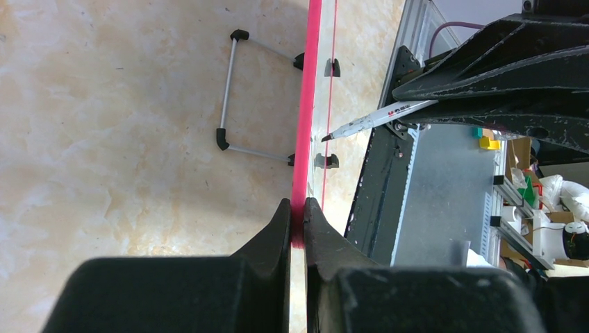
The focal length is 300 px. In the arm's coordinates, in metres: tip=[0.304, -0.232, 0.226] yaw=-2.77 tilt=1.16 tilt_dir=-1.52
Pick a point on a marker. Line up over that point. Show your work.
Marker: at (399, 109)
Going straight down, the gripper lands at: (183, 214)
Gap right in the picture ≈ 0.072 m
Gap up in the picture ≈ 0.064 m
Picture right, in the arm's axes = (cos(yaw), sin(yaw)) = (cos(-2.77), sin(-2.77)) = (-0.932, -0.363)
Picture up, in the arm's axes = (-sin(yaw), cos(yaw)) = (0.363, -0.932)
Move = gap right × picture right + gap up × picture up = 0.072 × (-0.932, -0.363) + 0.064 × (0.363, -0.932) = (-0.044, -0.086) m
Target = tip + move = (0.304, -0.232) + (-0.044, -0.086) = (0.260, -0.318) m
Distance to move = √((-0.044)² + (-0.086)²) = 0.097 m
Already lined up (within 0.02 m)? 0.097 ≥ 0.02, so no
